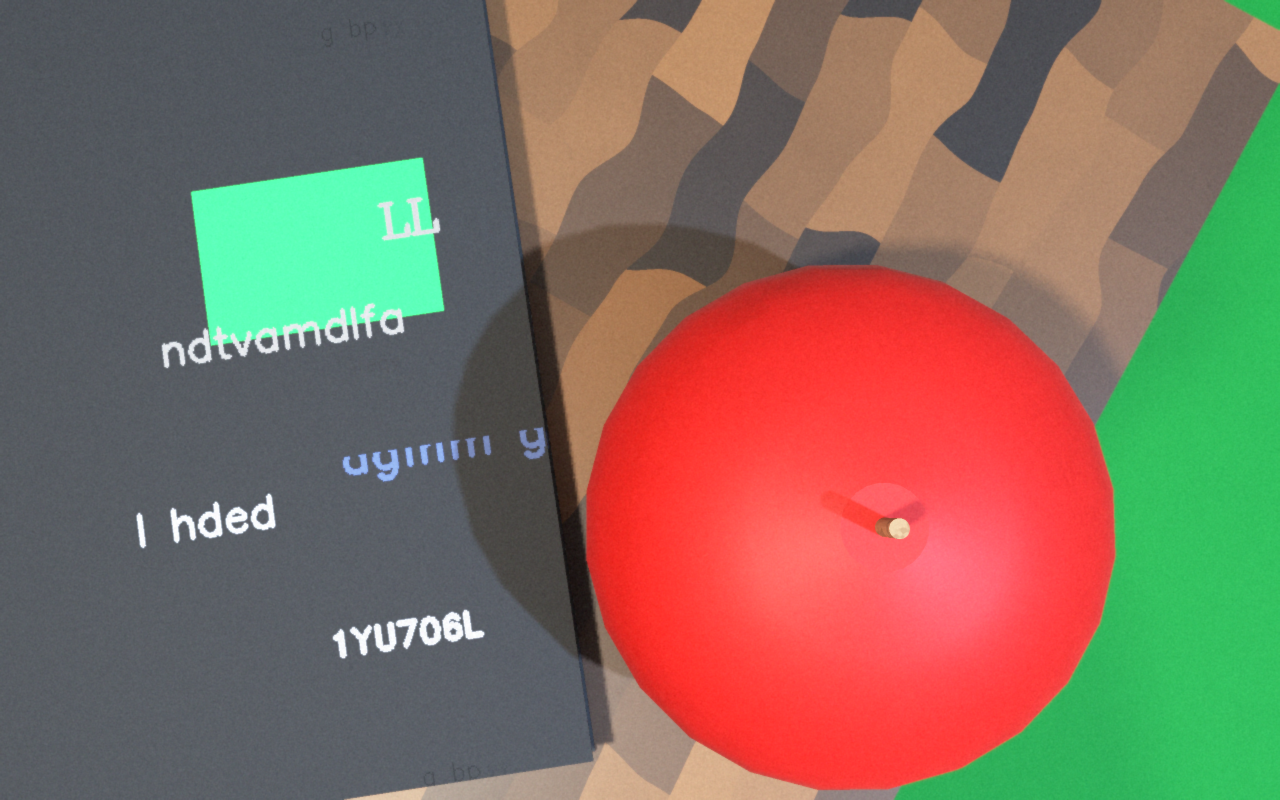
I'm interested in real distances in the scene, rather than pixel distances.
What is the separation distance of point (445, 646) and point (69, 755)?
0.218 feet

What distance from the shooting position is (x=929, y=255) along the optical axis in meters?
0.256

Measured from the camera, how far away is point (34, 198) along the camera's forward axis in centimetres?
24.6

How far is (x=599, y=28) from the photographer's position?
25.9cm

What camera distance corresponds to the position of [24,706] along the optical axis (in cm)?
23.9

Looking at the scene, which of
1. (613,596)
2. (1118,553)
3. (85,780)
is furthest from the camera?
(1118,553)

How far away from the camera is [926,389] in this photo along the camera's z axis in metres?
0.184

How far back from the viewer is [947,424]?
183 millimetres

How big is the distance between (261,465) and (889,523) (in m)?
0.120

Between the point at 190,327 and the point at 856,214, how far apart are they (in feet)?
0.395

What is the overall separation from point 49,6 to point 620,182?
4.15 inches

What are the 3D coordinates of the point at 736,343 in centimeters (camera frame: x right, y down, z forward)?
(1.3, -0.8, 19.4)

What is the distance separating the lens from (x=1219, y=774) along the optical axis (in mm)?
1124

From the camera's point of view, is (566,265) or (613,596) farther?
(566,265)

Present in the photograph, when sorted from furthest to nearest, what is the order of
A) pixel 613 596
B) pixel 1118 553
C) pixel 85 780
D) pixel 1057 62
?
pixel 1118 553, pixel 1057 62, pixel 85 780, pixel 613 596

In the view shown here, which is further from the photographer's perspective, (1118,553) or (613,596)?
(1118,553)

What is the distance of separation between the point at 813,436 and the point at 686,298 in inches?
3.07

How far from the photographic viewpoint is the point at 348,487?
24.2cm

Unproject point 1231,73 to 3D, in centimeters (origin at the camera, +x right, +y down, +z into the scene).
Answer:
(10.9, -6.0, 25.9)

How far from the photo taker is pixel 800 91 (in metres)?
0.258

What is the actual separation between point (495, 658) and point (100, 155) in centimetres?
11.2

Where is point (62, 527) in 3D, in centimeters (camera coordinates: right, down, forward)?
(-9.9, 2.2, 24.1)
